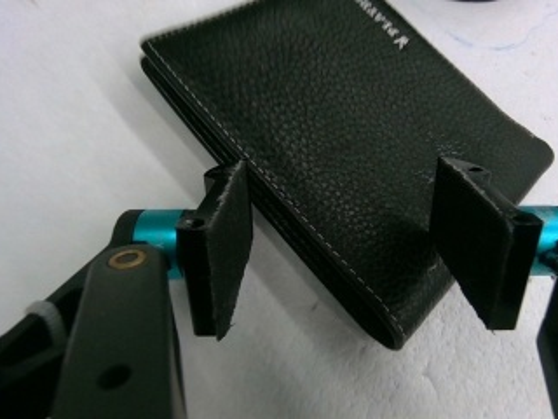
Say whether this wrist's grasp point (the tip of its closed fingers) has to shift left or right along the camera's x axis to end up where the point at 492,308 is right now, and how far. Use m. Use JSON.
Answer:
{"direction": "right", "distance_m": 0.024}

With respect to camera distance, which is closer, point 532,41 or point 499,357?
point 499,357

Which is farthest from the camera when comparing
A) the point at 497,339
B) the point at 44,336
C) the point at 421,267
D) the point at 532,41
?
the point at 532,41

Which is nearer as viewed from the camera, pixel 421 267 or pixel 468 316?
pixel 421 267

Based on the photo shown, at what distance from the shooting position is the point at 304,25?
0.409ft

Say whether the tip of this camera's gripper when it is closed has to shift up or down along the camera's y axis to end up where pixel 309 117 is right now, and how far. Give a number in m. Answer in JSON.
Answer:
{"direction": "up", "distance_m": 0.032}

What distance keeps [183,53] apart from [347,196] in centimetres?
6.7

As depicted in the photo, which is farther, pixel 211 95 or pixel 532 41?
pixel 532 41

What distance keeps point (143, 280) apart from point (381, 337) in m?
0.066

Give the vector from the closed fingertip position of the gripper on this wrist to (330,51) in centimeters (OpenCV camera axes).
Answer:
(-0.2, -5.8, 1.1)

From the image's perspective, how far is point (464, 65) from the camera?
15.9 centimetres

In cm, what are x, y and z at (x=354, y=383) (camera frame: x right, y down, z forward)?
(2.1, 4.7, 10.1)

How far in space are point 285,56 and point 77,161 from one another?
67 millimetres

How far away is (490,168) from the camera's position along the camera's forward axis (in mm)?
116

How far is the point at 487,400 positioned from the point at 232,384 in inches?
2.92

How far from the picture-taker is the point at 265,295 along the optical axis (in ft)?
0.345

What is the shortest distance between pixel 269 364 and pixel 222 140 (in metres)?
0.060

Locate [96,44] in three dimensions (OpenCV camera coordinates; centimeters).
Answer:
(-5.7, -5.2, 12.5)

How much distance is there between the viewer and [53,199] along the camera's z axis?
0.345ft

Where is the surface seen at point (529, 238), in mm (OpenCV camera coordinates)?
(46, 5, 65)

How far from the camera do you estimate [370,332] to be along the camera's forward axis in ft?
0.341

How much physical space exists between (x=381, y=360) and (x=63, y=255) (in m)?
0.088

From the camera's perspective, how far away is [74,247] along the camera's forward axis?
102 mm

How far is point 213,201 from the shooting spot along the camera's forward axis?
0.077m

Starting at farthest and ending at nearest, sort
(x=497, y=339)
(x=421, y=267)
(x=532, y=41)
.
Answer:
(x=532, y=41), (x=497, y=339), (x=421, y=267)

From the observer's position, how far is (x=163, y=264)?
0.228 feet

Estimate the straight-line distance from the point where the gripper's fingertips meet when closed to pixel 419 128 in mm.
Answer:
41
